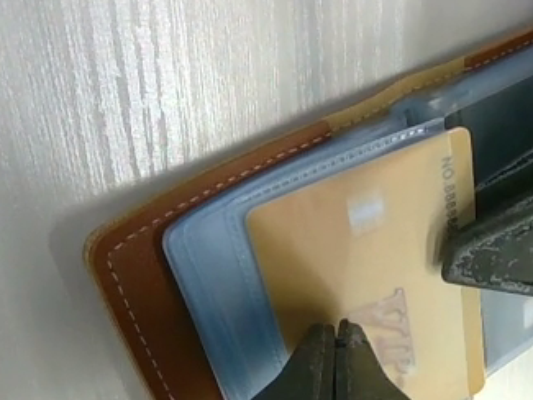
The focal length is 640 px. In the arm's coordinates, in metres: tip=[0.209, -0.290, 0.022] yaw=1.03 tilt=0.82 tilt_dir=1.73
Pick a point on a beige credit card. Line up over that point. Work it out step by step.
Beige credit card: pixel (346, 248)
Where the gripper would land: (307, 321)
Gap right in the image ≈ 0.003 m
Gap up in the image ≈ 0.023 m
Image right, in the arm's axes = (cos(yaw), sin(yaw)) = (cos(1.03), sin(1.03)) = (0.515, 0.857)
Image up, in the arm's axes = (-sin(yaw), cos(yaw)) = (-0.857, 0.515)
Move = gap right * image right + gap up * image up = 0.003 * (0.515, 0.857) + 0.023 * (-0.857, 0.515) = (-0.018, 0.014) m
Target = tip + move = (0.209, -0.290) + (-0.018, 0.014) = (0.191, -0.276) m
Distance to move = sqrt((-0.018)^2 + 0.014^2) = 0.023 m
Lined up to begin with (within 0.02 m)? 0.023 >= 0.02, so no
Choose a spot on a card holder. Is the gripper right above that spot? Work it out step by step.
Card holder: pixel (128, 264)
Where the gripper would land: (307, 321)
Gap right in the image ≈ -0.044 m
Gap up in the image ≈ 0.028 m
Image right, in the arm's axes = (cos(yaw), sin(yaw)) = (cos(1.03), sin(1.03)) = (0.515, 0.857)
Image up, in the arm's axes = (-sin(yaw), cos(yaw)) = (-0.857, 0.515)
Move = gap right * image right + gap up * image up = -0.044 * (0.515, 0.857) + 0.028 * (-0.857, 0.515) = (-0.047, -0.023) m
Target = tip + move = (0.209, -0.290) + (-0.047, -0.023) = (0.162, -0.313) m
Distance to move = sqrt((-0.047)^2 + (-0.023)^2) = 0.052 m
Lined up (within 0.02 m)? 0.052 >= 0.02, so no
